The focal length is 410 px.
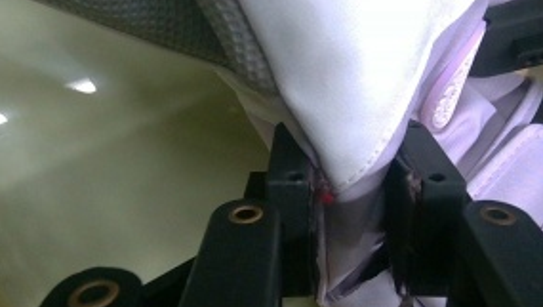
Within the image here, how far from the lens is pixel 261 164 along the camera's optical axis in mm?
175

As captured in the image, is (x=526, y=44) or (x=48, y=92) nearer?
(x=526, y=44)

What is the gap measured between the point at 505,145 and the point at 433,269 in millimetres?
53

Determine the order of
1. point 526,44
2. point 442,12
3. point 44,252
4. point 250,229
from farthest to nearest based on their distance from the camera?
point 44,252 > point 526,44 > point 442,12 > point 250,229

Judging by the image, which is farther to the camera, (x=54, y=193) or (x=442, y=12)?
(x=54, y=193)

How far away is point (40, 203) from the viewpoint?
0.470 feet

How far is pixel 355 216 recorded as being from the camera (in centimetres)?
8.7

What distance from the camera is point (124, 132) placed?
0.520ft

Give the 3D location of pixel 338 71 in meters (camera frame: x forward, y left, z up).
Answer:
(0.070, -0.012, 0.014)

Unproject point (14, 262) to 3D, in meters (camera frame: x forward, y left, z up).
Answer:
(0.138, 0.081, -0.034)

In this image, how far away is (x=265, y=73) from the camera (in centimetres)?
7.5

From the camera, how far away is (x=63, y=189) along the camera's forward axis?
14.7cm

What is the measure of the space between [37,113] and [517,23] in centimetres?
15.9

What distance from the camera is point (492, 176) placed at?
0.096m

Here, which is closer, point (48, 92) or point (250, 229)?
point (250, 229)

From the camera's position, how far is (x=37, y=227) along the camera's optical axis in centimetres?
14.1

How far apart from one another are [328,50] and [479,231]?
0.037 meters

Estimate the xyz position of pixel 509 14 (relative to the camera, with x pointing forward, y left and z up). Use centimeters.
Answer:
(11.5, -7.1, 4.1)

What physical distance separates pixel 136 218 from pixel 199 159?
32 mm

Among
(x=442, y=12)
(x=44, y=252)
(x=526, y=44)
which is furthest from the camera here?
(x=44, y=252)

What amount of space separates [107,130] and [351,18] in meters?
0.117

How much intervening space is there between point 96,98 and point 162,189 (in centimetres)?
4.2

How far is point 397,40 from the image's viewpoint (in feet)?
0.233
